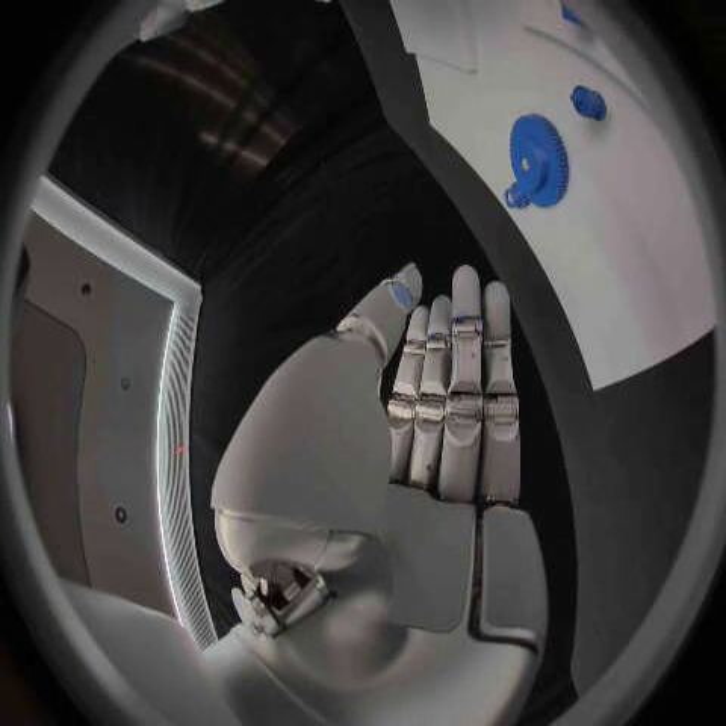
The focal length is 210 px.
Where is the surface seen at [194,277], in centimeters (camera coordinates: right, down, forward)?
(-137.2, -54.7, 125.1)

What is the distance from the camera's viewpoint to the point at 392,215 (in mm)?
767

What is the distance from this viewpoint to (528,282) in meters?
0.199

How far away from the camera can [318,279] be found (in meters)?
0.859

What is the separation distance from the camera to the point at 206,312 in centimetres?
126.3

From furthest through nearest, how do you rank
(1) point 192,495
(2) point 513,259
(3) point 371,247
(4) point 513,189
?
(1) point 192,495 > (3) point 371,247 > (2) point 513,259 > (4) point 513,189

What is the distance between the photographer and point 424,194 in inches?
28.61

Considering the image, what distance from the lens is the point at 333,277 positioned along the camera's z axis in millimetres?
824

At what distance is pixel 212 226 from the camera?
1039mm

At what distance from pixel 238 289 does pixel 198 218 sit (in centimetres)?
51.3

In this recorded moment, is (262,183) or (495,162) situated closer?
(495,162)

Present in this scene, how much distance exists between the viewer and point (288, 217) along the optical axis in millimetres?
1027

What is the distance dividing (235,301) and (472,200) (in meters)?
1.299

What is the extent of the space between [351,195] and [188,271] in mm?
1350

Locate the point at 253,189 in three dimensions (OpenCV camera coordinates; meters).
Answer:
(-0.698, -0.858, 0.989)

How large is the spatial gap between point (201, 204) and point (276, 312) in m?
0.846

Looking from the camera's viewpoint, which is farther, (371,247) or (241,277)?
(241,277)

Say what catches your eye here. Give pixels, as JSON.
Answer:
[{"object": "blue gear", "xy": [536, 152]}]
